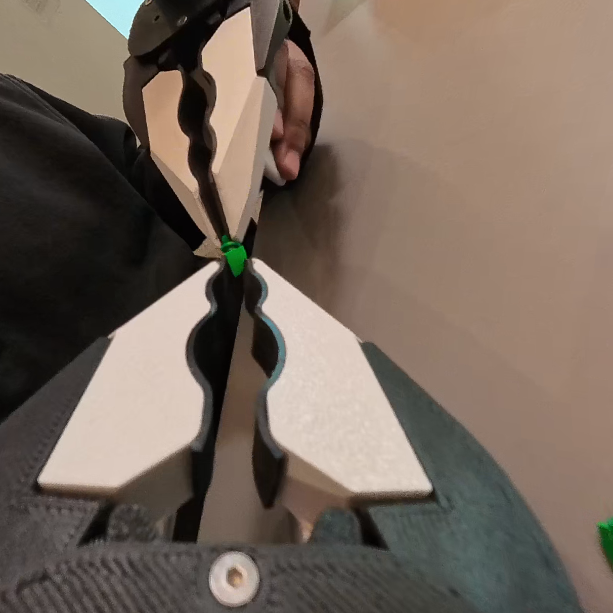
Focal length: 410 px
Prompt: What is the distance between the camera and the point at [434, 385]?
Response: Depth: 0.150 m.

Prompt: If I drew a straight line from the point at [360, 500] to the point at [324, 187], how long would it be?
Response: Approximately 0.213 m.

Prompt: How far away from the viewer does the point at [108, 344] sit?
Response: I'd say 0.086 m.

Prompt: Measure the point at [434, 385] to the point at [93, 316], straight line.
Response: Somewhere around 0.188 m.

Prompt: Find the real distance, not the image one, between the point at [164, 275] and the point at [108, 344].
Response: Roughly 0.195 m.

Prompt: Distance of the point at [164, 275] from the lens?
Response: Around 0.271 m.

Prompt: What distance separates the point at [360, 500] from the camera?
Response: Close to 0.066 m.

